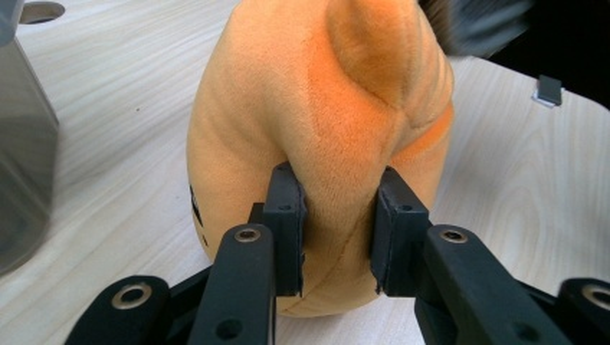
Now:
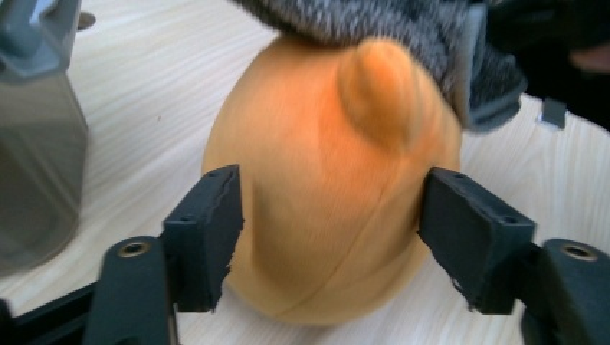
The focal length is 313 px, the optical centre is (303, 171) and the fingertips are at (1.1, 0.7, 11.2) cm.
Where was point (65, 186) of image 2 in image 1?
[33, 186]
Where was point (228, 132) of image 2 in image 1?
[211, 102]
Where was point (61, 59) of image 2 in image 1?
[1, 27]
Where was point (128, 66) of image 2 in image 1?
[102, 57]
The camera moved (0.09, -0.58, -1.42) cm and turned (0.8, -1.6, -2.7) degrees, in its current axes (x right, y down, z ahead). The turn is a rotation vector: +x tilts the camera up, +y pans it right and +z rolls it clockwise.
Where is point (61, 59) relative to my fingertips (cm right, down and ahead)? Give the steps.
In image 1: (1, 27)
Lens distortion: small
Without the rotation = (1, 27) rotated by (-0.8, 1.6, 2.7) degrees = (26, 22)
Shift in y = 22 - 59 = -37 px
Pixels from centre = 22 - 171 = -149 px
Depth = (focal length * move down - pixels from centre * move ahead) / shift = (313 * (-0.58) - (-149) * (-1.42)) / (-37) = (-181.54 - 211.58) / (-37) = -393.12 / (-37) = 10.6 cm
Right of the camera = (x - centre x) * depth / focal length = (61 - 303) * 10.6 / 313 = -8.2 cm
Down from the camera = (y - centre y) * depth / focal length = (59 - 171) * 10.6 / 313 = -3.8 cm
Offset = (right, down, depth) - fingertips = (-8.2, -3.8, 10.6) - (1.1, 0.7, 11.2) = (-9.3, -4.5, -0.6) cm
If I closed now, would that point be between the fingertips? no
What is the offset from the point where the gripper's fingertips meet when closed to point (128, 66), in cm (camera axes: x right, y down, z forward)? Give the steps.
In image 1: (102, 57)
Lens distortion: small, but the point shifts too little to triangulate reliably
Depth ≈ 29.0 cm
Right of the camera ≈ -16.4 cm
Down from the camera ≈ -9.8 cm
Offset = (right, down, depth) - fingertips = (-16.4, -9.8, 29.0) - (1.1, 0.7, 11.2) = (-17.5, -10.5, 17.8) cm
If I closed now, would that point be between the fingertips? no
